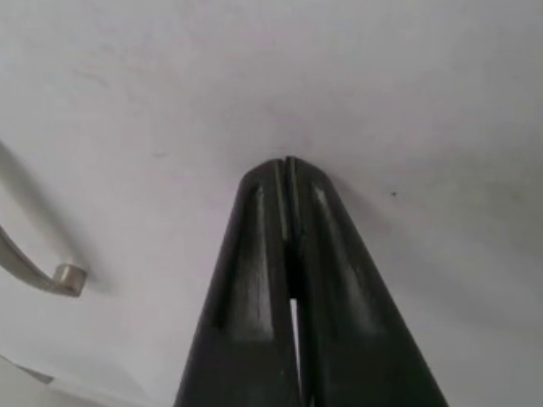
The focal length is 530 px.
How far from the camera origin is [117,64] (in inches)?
5.02

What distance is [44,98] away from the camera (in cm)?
14.6

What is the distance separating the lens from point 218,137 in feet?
0.46

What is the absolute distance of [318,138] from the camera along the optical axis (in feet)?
0.41

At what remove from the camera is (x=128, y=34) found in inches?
4.69

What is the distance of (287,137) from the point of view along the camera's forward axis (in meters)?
0.13

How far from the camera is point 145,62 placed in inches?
4.89

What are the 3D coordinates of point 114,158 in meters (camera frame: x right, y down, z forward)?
(-0.048, -0.014, 0.161)

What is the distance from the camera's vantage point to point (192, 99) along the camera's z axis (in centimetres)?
13.0

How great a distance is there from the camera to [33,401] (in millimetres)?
863
